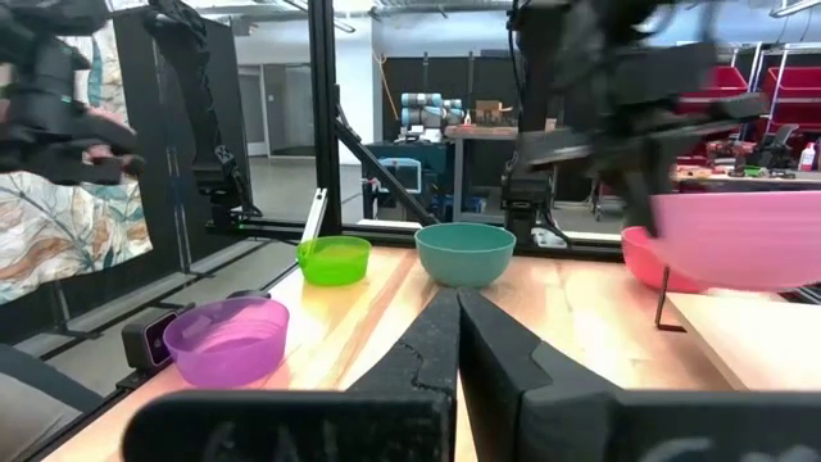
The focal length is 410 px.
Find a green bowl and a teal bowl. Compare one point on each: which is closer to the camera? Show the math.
Green bowl: at (331, 257), depth ≈ 66.1 cm
Teal bowl: at (459, 268), depth ≈ 57.1 cm
Comparison: 57.1 < 66.1
Closer: teal bowl
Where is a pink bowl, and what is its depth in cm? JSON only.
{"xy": [739, 241], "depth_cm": 29.7}
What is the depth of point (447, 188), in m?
3.105
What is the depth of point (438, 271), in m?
0.591
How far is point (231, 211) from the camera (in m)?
0.869
